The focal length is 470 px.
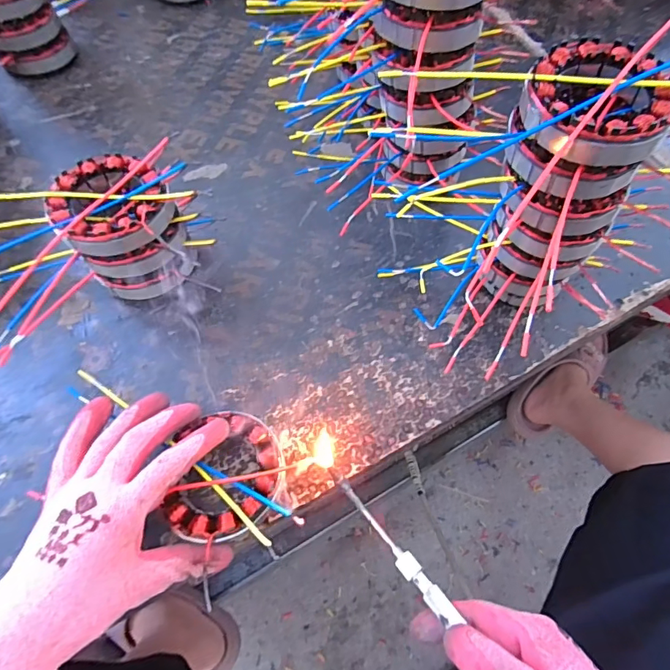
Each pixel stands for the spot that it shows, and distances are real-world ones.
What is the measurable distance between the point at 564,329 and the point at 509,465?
55.4 centimetres

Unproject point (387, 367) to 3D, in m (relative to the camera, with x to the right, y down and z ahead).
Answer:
(0.049, 0.027, 0.417)

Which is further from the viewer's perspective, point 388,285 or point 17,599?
point 388,285

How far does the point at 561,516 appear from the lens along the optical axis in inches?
33.57

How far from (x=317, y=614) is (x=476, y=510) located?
31.9 centimetres

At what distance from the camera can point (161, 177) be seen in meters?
0.392

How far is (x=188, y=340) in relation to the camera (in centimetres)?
44.2

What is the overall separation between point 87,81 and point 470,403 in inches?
23.26

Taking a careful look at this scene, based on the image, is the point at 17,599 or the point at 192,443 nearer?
the point at 17,599

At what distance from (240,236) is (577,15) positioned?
25.07 inches

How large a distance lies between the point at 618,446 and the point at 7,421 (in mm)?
642

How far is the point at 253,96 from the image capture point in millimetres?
581

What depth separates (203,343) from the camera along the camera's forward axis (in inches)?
17.34

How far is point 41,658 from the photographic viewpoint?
0.278m

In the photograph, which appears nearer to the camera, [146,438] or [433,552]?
[146,438]

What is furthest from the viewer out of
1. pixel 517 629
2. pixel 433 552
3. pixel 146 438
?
pixel 433 552

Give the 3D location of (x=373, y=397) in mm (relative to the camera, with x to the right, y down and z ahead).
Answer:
(36, 51, 405)

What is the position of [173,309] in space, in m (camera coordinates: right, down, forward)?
(-0.142, -0.026, 0.452)

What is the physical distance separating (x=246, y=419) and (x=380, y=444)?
0.348ft

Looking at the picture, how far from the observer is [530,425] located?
29.31 inches

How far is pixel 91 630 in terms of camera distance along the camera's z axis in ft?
0.969

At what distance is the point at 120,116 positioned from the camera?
572 millimetres

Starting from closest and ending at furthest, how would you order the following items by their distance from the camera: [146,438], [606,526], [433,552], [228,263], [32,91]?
[146,438]
[228,263]
[606,526]
[32,91]
[433,552]
